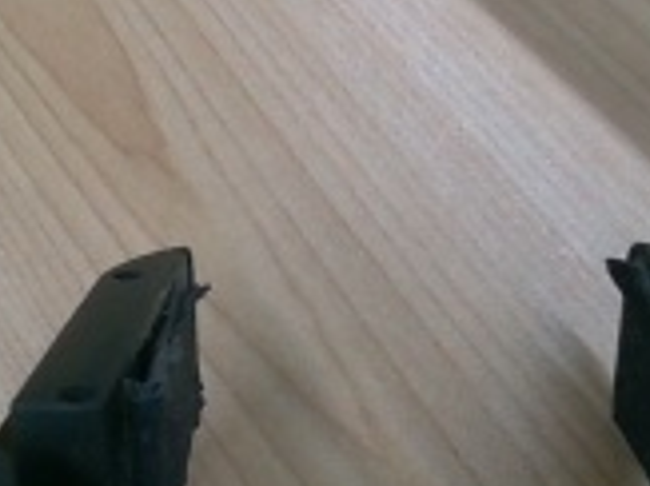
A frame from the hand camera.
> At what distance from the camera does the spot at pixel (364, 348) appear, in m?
Its depth is about 0.113 meters.
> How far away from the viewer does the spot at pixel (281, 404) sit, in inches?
Somewhere near 4.4 inches.
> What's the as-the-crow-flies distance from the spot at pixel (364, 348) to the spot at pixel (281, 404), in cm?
Best guess: 1.3 centimeters.
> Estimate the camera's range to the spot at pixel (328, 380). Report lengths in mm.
112 millimeters from the camera.
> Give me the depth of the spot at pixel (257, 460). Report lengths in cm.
Roughly 10.8 centimeters.
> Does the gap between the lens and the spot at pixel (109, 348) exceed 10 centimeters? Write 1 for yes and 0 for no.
0
